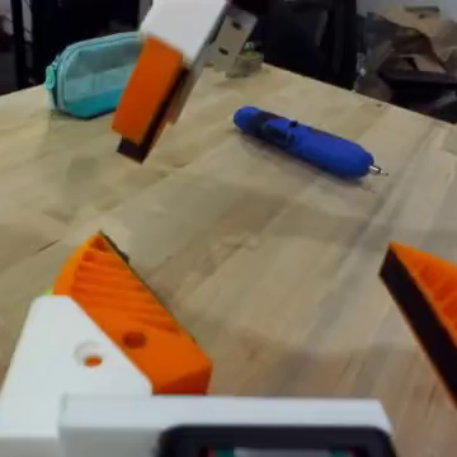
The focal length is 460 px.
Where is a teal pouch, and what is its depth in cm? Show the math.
Position in the image: (94, 72)
Edges: (87, 39), (103, 115)
Size in the image = sqrt((103 - 87)**2 + (115 - 39)**2) = 78 px
Physical size ~ 10.5 cm
Depth = focal length * physical size / size in the image = 460 * 10.5 / 78 = 61.9 cm
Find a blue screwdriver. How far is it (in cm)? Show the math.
Position in the image: (306, 137)
Edges: (239, 109), (373, 173)
Size in the image = sqrt((373 - 239)**2 + (173 - 109)**2) = 148 px
Physical size ~ 21.1 cm
Depth = focal length * physical size / size in the image = 460 * 21.1 / 148 = 65.6 cm
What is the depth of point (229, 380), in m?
0.345
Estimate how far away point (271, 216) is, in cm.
52.5
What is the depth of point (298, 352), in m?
0.373
